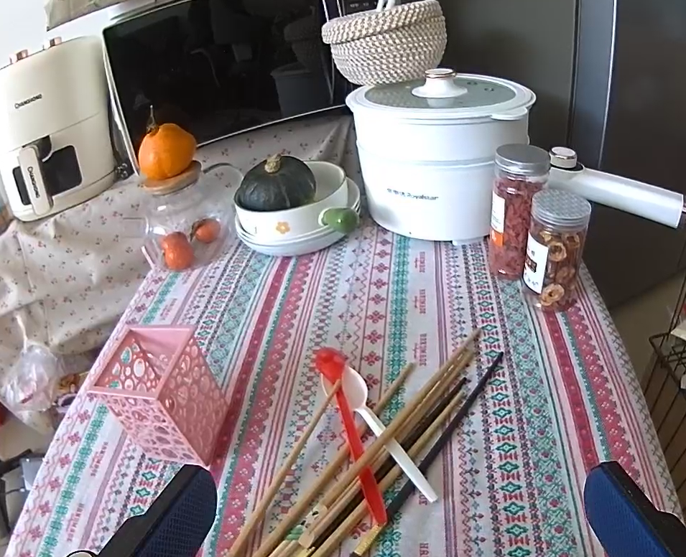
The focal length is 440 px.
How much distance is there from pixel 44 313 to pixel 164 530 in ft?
2.649

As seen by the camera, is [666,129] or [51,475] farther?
[666,129]

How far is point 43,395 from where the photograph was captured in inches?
25.35

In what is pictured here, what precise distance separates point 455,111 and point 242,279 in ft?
1.058

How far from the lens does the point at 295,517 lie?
291 millimetres

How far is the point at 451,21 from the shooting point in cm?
76.0

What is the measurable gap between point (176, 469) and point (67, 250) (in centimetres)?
52.1

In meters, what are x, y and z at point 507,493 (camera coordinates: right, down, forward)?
(0.118, 0.156, 0.280)

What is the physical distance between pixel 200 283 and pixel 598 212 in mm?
594

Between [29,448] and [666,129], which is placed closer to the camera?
[666,129]

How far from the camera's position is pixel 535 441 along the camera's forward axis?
0.310 meters

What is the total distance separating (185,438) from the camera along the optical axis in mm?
318

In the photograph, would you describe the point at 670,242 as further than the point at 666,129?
Yes

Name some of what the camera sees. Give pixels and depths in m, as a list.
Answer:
- pink perforated basket [161,392]: 0.289 m
- white spoon [410,466]: 0.304 m
- red spoon [352,428]: 0.340 m

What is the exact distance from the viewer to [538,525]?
0.833 feet

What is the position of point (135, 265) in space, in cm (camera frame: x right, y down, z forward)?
(-37.5, -3.4, 73.9)

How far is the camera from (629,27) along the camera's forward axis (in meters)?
0.447

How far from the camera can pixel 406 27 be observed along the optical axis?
19.54 inches
